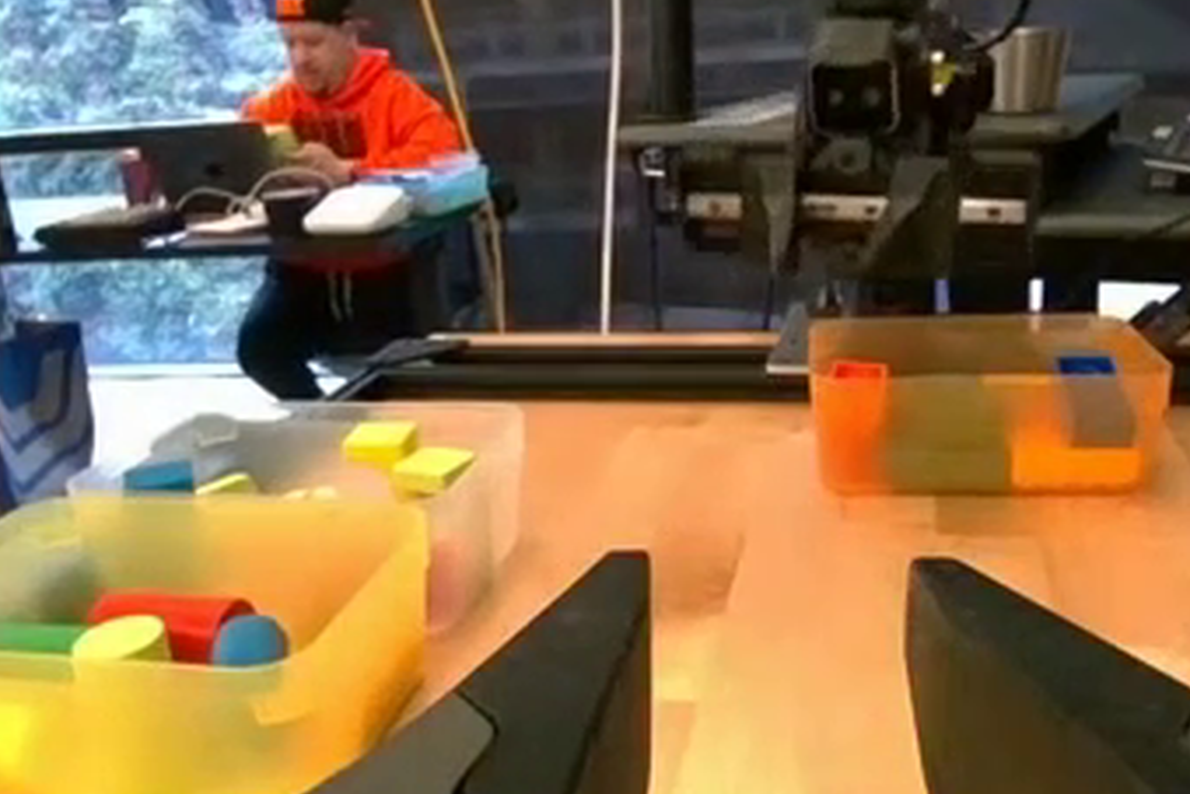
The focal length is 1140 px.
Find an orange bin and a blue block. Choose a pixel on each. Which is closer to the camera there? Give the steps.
Orange bin: pixel (1009, 403), depth ~ 58.6 cm
Blue block: pixel (162, 477), depth ~ 52.5 cm
Depths: 52.5 < 58.6
Answer: blue block
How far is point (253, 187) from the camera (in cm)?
235.4
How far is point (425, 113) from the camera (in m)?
2.868
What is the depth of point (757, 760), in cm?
39.5
